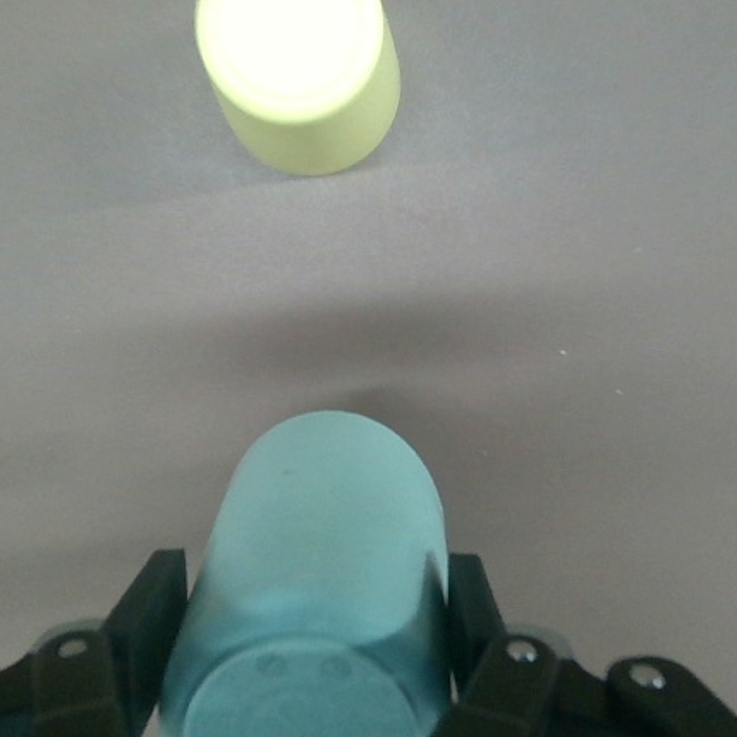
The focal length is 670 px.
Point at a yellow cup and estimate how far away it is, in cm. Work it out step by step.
Location: (298, 48)
Endpoints: (214, 86), (385, 13)
Span in the image = √((385 − 214)² + (86 − 13)²) = 186 px
Real span ≈ 5.6 cm
Distance from the camera = focal length × real span / span in the image = 670 × 5.6 / 186 = 20.2 cm
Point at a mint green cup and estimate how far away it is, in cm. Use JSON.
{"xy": [308, 566], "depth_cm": 13.1}
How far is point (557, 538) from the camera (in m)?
0.311
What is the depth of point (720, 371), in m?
0.298
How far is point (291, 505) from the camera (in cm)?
15.4
